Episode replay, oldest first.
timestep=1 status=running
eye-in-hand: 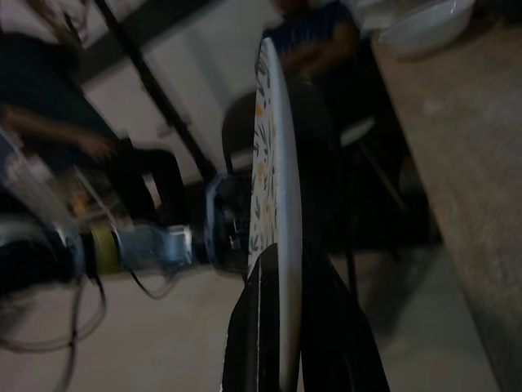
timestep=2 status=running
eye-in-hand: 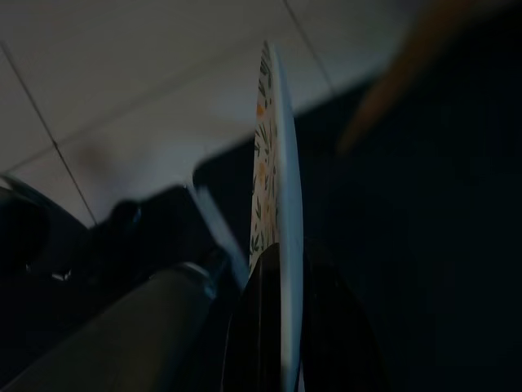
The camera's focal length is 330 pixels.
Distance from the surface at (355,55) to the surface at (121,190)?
~64.4 cm.

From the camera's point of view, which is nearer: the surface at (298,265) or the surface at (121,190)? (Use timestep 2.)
The surface at (298,265).

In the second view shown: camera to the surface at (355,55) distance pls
~82.8 cm.

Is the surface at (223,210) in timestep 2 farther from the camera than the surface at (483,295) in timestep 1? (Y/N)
Y.

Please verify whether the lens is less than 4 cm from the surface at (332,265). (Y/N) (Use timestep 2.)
N.

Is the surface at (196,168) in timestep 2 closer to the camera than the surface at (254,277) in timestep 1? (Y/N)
N.

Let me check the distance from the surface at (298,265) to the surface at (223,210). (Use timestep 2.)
~60.3 cm.

